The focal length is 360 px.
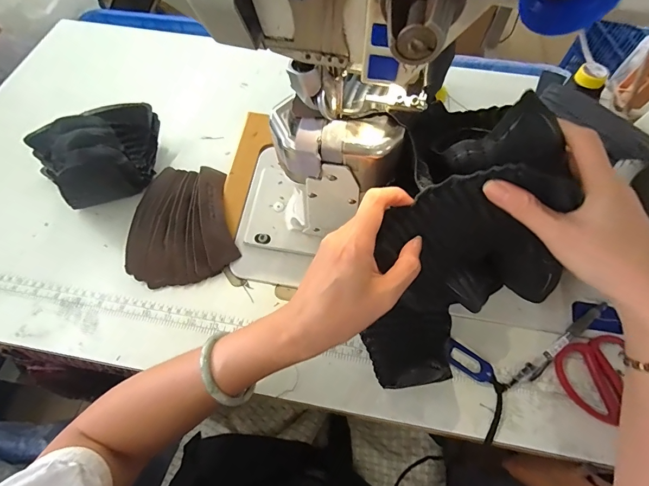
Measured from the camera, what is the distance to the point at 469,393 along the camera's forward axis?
0.353 m

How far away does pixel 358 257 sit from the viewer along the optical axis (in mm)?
248

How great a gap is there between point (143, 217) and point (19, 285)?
0.496ft

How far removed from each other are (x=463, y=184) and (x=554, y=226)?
0.219ft

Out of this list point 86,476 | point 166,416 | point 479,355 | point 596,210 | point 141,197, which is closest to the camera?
point 596,210

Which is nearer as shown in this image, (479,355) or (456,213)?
(456,213)

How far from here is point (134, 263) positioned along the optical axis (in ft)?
1.340

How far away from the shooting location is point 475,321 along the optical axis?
1.257 ft

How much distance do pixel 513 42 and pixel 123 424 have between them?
1.859m

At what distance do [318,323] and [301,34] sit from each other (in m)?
0.181

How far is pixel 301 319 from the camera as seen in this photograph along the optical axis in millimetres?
265

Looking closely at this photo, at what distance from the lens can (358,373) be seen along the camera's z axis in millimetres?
361

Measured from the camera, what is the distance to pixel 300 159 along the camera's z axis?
276 mm

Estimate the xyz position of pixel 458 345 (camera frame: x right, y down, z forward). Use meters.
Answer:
(0.138, 0.106, 0.373)

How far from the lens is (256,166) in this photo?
0.457 m

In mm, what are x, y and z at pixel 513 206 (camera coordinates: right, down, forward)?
(133, -25, 255)

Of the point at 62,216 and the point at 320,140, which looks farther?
the point at 62,216

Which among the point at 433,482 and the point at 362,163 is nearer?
the point at 362,163

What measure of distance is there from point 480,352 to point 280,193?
0.279 m

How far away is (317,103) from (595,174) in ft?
0.632

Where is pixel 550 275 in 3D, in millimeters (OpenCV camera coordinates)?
(203, 29, 326)

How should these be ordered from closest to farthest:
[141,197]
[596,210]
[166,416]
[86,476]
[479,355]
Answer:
1. [596,210]
2. [86,476]
3. [166,416]
4. [479,355]
5. [141,197]

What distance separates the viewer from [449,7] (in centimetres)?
11.8
